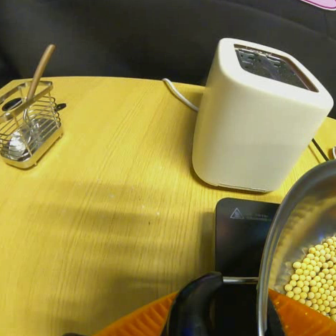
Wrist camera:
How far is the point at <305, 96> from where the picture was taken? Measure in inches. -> 6.7 in
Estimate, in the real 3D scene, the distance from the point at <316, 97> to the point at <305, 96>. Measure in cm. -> 1.7 cm
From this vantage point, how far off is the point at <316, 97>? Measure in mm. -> 175 mm
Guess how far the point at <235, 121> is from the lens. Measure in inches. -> 8.3 in
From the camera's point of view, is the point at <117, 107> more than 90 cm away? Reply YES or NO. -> NO
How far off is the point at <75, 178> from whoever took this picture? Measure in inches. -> 11.8 in
